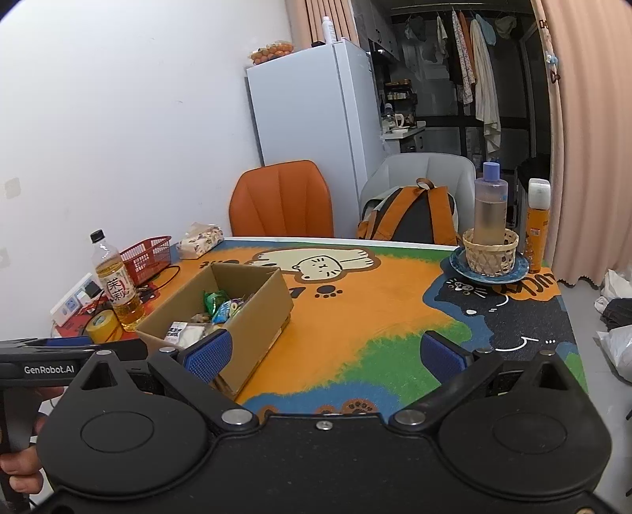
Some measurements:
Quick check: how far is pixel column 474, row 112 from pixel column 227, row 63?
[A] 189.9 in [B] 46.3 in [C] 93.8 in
C
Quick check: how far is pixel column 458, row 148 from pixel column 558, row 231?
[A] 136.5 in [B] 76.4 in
B
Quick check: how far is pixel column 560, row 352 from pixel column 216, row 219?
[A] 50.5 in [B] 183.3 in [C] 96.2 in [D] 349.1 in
A
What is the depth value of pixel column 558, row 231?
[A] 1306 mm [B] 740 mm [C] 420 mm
A
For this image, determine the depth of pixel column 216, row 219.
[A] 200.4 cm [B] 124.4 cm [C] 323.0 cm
B
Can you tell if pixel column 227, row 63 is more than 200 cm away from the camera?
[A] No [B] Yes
A
